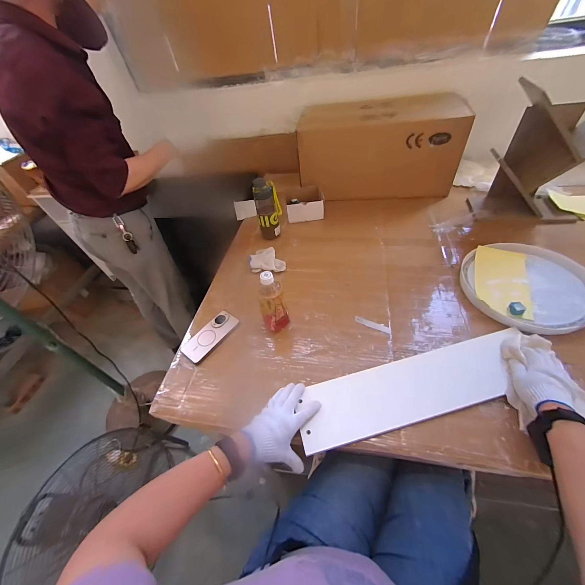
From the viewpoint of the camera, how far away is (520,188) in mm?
892

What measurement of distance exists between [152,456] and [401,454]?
4.114 ft

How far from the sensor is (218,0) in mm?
1092

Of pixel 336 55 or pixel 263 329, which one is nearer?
pixel 263 329

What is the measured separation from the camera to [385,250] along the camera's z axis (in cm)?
89.8

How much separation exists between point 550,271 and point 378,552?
81.9 cm

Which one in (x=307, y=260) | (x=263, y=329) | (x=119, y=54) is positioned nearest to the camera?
(x=263, y=329)

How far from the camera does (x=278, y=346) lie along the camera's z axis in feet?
2.233

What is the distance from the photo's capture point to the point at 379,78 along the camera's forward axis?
1.206 m

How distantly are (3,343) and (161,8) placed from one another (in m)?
2.290

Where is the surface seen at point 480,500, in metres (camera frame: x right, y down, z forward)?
(0.744, 0.822, 1.024)

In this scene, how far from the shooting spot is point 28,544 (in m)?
0.747

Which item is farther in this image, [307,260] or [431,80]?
[431,80]

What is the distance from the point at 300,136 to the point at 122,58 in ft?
3.434

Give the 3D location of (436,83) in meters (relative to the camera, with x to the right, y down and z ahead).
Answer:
(0.668, -0.964, 1.200)

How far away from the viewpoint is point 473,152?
1.339 metres

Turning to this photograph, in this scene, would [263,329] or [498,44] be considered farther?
[498,44]

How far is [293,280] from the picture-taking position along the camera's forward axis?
2.745ft

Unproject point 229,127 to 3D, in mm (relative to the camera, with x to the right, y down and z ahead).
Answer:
(-338, -885, 1393)

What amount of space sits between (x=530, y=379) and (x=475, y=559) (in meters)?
0.344

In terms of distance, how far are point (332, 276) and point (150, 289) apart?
853 millimetres

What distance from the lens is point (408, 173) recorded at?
102.0 cm

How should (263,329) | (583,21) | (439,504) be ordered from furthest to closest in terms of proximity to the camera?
(583,21)
(263,329)
(439,504)
